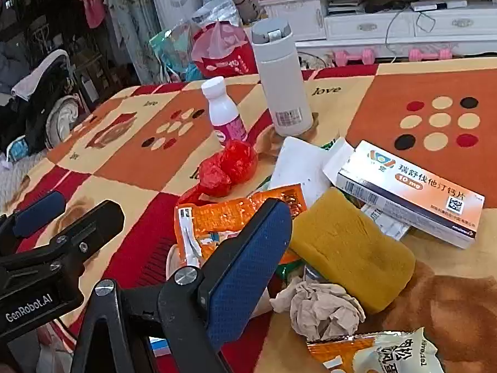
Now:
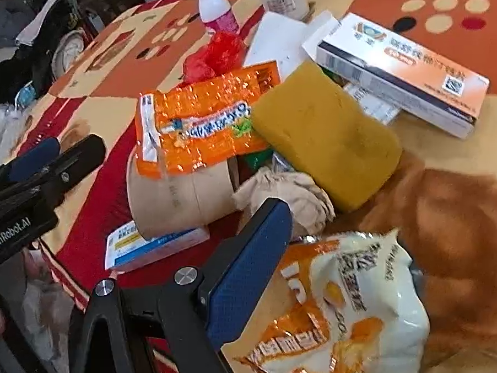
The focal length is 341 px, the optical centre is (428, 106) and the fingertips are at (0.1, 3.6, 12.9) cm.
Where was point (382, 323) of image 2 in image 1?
out of view
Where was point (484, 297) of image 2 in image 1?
out of view
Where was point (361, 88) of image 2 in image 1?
[376, 209]
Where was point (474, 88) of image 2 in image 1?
[472, 206]
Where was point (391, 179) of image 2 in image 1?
[407, 285]
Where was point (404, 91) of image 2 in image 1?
[414, 213]
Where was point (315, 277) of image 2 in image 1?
[358, 367]
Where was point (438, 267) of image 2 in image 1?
[452, 354]
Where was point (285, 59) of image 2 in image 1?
[307, 181]
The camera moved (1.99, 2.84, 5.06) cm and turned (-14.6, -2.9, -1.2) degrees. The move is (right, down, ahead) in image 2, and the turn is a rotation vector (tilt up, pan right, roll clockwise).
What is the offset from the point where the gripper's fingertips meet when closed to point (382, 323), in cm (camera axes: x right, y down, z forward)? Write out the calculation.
Same point in image 1: out of view, so can't triangulate
Depth by eye ~ 12.2 cm
Right of the camera ~ -1.9 cm
Down from the camera ~ 9.2 cm
Offset = (right, down, depth) - fingertips = (-1.9, 9.2, 12.2) - (0.1, 3.6, 12.9) = (-2.0, 5.6, -0.7) cm
Is that point where the fingertips would close? no
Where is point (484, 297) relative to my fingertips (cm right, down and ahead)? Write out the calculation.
Same point in image 1: out of view, so can't triangulate
Depth by eye ~ 17.6 cm
Right of the camera ~ 3.3 cm
Down from the camera ~ 11.2 cm
Offset = (right, down, depth) - fingertips = (3.3, 11.2, 17.6) - (0.1, 3.6, 12.9) = (3.2, 7.6, 4.7) cm
Is that point where the fingertips would close? no
